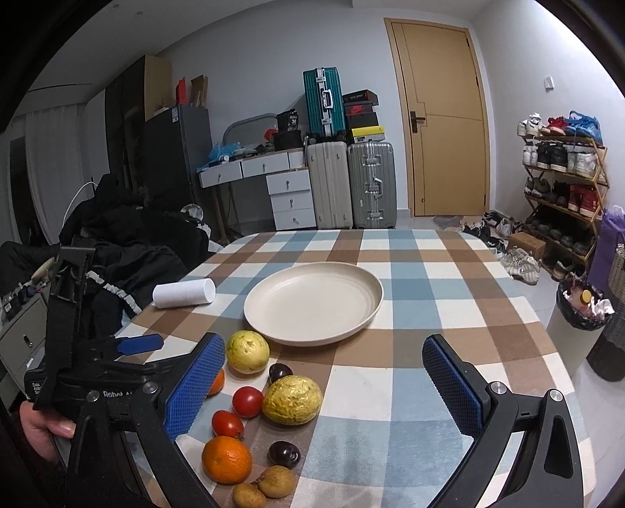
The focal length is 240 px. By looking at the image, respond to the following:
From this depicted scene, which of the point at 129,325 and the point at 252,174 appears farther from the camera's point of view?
the point at 252,174

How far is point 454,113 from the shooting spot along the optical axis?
1.872m

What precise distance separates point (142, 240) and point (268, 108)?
2.096 metres

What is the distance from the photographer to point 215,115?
6.898 feet

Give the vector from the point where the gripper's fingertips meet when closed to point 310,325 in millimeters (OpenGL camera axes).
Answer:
(-20, -46, -218)

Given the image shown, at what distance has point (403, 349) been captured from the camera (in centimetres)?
27.5

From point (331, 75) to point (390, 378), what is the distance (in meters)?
2.179

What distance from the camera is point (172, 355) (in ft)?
0.963

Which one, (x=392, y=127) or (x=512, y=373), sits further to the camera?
(x=392, y=127)

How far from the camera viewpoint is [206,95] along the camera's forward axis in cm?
198.8

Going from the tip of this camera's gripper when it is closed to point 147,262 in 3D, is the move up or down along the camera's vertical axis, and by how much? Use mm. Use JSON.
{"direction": "up", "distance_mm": 64}

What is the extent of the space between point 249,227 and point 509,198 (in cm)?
279.5

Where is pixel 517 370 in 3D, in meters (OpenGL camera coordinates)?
(0.232, -0.120, -0.197)

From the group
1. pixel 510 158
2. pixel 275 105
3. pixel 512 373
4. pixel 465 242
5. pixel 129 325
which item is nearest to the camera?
pixel 512 373

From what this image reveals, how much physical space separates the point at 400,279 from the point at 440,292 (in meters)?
0.081

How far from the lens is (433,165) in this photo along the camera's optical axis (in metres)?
2.207

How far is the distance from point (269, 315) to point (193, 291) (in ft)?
0.537

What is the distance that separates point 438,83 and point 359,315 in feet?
8.956

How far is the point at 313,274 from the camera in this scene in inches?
17.97

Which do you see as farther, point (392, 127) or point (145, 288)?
point (392, 127)

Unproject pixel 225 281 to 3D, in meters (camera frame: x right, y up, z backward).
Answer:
(-0.219, -0.025, -0.505)

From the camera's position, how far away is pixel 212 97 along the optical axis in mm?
2003

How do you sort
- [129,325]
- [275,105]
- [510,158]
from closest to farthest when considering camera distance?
1. [129,325]
2. [510,158]
3. [275,105]

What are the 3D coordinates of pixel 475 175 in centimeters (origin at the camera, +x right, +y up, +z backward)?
(171.3, 106.9, -215.6)

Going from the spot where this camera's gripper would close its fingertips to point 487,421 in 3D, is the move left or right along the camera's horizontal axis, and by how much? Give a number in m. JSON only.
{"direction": "right", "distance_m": 0.052}

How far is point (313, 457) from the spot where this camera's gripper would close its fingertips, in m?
0.134

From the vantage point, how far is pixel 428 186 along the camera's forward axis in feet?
7.630
